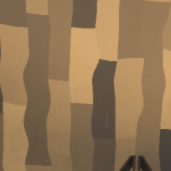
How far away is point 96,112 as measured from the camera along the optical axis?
1.017 ft

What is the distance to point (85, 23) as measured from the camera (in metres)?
0.30

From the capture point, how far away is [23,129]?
327 millimetres

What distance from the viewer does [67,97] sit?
315mm
